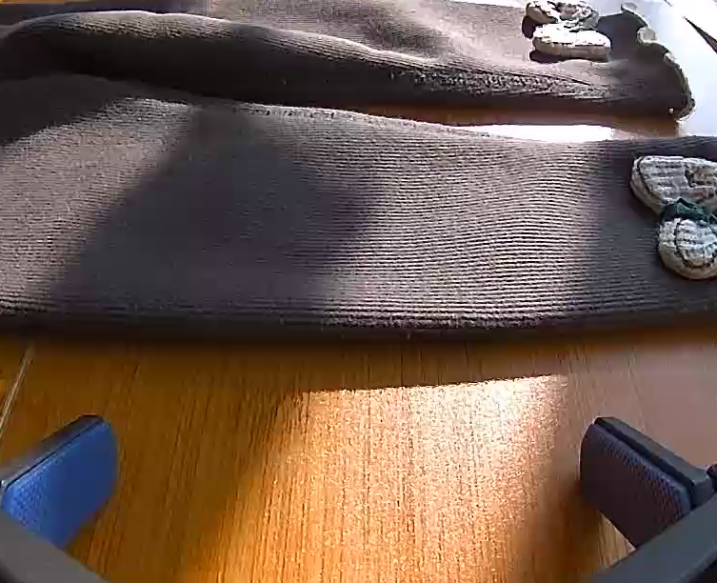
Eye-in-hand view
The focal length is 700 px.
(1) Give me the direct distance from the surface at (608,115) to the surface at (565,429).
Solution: About 152 mm apart.
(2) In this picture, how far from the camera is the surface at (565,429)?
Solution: Around 158 mm.
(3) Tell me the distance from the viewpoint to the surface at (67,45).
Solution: It's 244 mm away.
